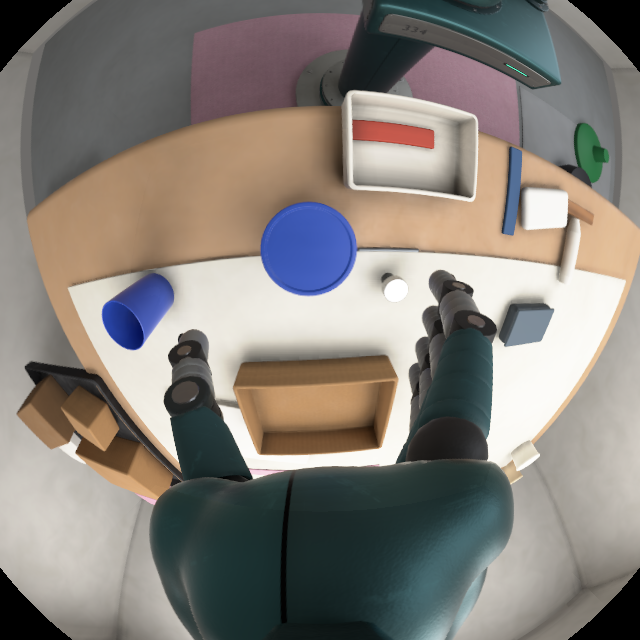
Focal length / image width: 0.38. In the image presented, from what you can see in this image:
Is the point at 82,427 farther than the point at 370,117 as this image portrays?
Yes

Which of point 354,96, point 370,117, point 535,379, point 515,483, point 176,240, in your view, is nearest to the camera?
point 354,96

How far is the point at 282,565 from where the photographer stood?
18 millimetres

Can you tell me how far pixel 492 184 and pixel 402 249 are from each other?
0.203 meters

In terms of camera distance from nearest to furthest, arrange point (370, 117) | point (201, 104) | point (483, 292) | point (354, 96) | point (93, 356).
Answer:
point (354, 96), point (370, 117), point (483, 292), point (93, 356), point (201, 104)

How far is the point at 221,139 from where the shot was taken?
25.0cm

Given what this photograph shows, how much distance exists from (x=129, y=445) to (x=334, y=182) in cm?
109.8

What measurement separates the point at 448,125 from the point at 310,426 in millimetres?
636

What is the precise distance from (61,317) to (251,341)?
1.812 feet

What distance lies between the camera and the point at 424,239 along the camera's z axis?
1.111ft

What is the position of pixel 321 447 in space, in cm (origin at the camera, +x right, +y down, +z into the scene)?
(0.3, 28.3, 49.1)

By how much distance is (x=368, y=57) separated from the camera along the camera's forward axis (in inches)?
12.16

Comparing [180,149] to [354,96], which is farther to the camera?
[180,149]

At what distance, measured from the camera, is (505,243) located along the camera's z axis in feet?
1.107

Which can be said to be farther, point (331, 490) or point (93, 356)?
point (93, 356)

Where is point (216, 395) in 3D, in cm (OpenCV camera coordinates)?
(-23.2, 16.9, 49.6)

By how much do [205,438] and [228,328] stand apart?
352 millimetres

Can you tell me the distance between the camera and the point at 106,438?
1.744ft

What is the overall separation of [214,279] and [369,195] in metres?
0.263

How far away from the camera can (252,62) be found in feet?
1.882

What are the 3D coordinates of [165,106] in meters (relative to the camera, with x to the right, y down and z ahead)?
(-0.694, -0.959, 0.632)

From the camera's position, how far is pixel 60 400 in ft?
1.689

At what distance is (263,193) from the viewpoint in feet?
0.977
